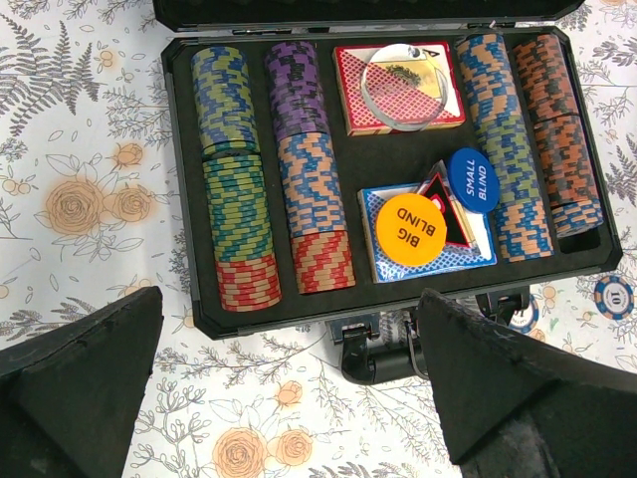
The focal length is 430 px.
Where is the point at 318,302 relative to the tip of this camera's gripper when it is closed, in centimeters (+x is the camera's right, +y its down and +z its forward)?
(1.0, 2.2, 13.6)

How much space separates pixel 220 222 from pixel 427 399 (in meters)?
0.22

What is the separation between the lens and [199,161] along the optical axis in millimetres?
281

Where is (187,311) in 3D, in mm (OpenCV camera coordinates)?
(-99, 54, 315)

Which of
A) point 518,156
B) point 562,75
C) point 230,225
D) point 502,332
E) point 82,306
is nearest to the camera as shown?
point 502,332

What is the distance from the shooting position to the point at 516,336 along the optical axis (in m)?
0.10

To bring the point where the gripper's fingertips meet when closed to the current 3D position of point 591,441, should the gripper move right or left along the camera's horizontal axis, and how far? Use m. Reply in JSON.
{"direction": "right", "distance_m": 0.051}

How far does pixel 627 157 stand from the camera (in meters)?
0.43

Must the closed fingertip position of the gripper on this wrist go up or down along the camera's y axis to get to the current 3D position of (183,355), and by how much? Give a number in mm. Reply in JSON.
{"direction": "down", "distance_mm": 65}

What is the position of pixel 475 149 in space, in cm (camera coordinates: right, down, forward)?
(11.2, -6.4, 31.6)

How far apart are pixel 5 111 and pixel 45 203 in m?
0.08

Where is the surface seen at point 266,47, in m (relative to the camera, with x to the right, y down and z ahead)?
(-0.038, -0.137, 0.304)

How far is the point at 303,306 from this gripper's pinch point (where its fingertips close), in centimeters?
13.5

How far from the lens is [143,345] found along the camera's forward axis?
12.8 centimetres

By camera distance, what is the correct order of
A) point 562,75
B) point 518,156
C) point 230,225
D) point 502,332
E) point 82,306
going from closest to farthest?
1. point 502,332
2. point 230,225
3. point 82,306
4. point 518,156
5. point 562,75

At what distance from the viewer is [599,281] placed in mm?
404

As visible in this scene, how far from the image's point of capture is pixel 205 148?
0.907ft

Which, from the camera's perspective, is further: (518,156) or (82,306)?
(518,156)

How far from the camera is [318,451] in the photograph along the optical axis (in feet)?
1.05

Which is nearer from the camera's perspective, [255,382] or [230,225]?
[230,225]

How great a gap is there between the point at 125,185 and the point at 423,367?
0.872 feet

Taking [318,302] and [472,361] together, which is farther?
[318,302]

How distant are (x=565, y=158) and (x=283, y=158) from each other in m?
0.22

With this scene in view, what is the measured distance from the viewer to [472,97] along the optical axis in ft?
1.09

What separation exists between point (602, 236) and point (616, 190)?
0.11m

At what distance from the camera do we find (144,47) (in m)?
0.34

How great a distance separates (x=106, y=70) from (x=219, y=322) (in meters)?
0.22
